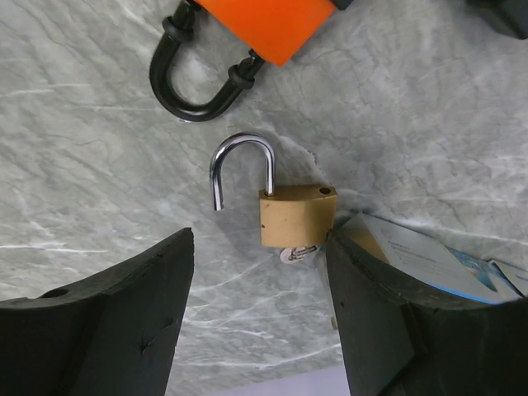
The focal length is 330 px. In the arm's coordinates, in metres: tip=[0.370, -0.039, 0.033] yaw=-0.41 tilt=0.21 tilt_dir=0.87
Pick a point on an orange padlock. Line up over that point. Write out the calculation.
Orange padlock: at (275, 28)
Spot straight below the gripper: (258, 220)
Gap right in the picture ≈ 0.007 m
Gap up in the picture ≈ 0.086 m
Picture right, in the arm's axes = (cos(yaw), sin(yaw)) = (cos(-0.41), sin(-0.41)) = (0.917, -0.399)
Picture up, in the arm's axes = (-sin(yaw), cos(yaw)) = (0.399, 0.917)
Move = gap right · picture right + gap up · picture up = 0.007 · (0.917, -0.399) + 0.086 · (0.399, 0.917) = (0.041, 0.076) m
Target = tip + move = (0.370, -0.039) + (0.041, 0.076) = (0.411, 0.037) m
Distance to move = √(0.041² + 0.076²) = 0.086 m
Lined up before the move (within 0.02 m)? 0.086 ≥ 0.02, so no
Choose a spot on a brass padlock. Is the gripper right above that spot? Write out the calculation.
Brass padlock: at (298, 214)
Spot straight below the gripper: (258, 220)
Gap right in the picture ≈ 0.019 m
Gap up in the picture ≈ 0.006 m
Picture right, in the arm's axes = (cos(yaw), sin(yaw)) = (cos(-0.41), sin(-0.41)) = (0.917, -0.399)
Picture up, in the arm's axes = (-sin(yaw), cos(yaw)) = (0.399, 0.917)
Move = gap right · picture right + gap up · picture up = 0.019 · (0.917, -0.399) + 0.006 · (0.399, 0.917) = (0.020, -0.002) m
Target = tip + move = (0.370, -0.039) + (0.020, -0.002) = (0.390, -0.041) m
Distance to move = √(0.020² + (-0.002)²) = 0.02010 m
Lined up (within 0.02 m)? 0.02010 ≥ 0.02, so no
